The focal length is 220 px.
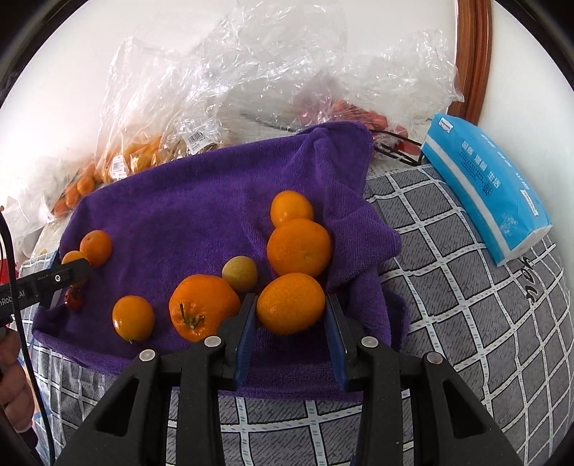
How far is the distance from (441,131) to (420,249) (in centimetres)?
12.8

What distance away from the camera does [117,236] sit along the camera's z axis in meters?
0.191

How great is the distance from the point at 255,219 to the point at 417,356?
0.153m

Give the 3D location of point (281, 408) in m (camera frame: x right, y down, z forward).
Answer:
(-0.006, 0.094, 0.100)

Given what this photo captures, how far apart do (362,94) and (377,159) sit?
0.122 m

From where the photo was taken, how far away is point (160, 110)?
236 mm

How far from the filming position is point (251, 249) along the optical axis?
160mm

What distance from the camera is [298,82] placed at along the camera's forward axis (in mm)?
178

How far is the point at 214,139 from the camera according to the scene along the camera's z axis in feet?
0.734

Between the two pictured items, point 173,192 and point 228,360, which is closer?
point 228,360

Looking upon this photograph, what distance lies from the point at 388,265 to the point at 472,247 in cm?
8.2

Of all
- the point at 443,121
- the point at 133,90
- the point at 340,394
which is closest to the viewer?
the point at 340,394

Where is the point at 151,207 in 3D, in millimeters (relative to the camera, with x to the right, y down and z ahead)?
(-157, -41, 211)

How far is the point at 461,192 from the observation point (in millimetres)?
159

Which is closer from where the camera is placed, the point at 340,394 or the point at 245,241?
the point at 340,394

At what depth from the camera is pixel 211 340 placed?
0.243 feet

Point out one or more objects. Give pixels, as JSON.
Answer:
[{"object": "blue tissue pack", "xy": [488, 186]}]

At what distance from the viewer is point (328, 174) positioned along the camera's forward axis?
159 millimetres
